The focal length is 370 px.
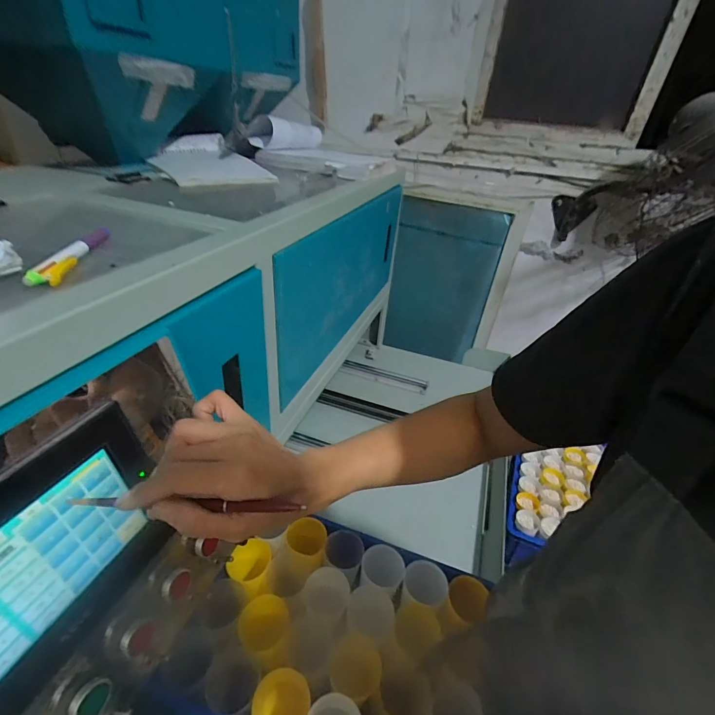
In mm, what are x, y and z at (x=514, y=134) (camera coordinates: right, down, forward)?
(537, -763, 1269)

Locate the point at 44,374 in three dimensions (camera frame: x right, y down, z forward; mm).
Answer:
(-257, 14, 305)

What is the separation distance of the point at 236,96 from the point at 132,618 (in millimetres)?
834

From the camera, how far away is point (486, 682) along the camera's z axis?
353 millimetres

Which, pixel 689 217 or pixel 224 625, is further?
pixel 689 217

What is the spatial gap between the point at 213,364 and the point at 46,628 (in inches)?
9.98

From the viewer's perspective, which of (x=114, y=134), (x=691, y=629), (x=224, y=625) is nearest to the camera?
(x=691, y=629)

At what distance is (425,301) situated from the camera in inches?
59.16

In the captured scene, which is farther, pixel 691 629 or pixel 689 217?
pixel 689 217

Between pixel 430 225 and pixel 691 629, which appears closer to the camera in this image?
pixel 691 629

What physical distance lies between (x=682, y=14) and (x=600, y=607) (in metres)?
1.584

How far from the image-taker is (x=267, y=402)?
0.556 metres

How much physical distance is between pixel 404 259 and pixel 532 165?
52.8cm

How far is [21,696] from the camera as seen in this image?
0.796ft

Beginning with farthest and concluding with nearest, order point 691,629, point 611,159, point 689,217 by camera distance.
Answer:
point 611,159 > point 689,217 > point 691,629

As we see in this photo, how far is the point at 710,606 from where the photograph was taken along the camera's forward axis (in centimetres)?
15.9

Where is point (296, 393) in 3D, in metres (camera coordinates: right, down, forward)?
(-0.115, 0.068, 0.697)

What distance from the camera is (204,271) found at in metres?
0.390

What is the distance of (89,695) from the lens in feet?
0.907

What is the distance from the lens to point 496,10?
121.8 cm

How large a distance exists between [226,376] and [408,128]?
47.76 inches

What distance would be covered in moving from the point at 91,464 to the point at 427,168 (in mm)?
1363

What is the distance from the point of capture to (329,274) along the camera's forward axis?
700 millimetres
